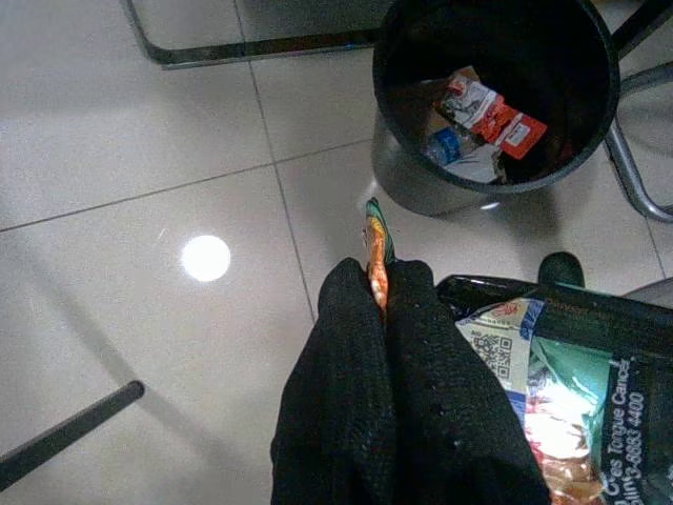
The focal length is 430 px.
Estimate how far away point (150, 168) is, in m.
0.64
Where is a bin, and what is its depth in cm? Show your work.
Location: (571, 62)
Edge pixels: (379, 107), (615, 107)
Apparent size = 615 - 379 = 236 px
Physical size: about 25.7 cm
Distance from the camera = focal length * physical size / apparent size = 430 * 25.7 / 236 = 46.8 cm
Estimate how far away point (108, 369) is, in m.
0.62
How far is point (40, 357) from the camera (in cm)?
61.9
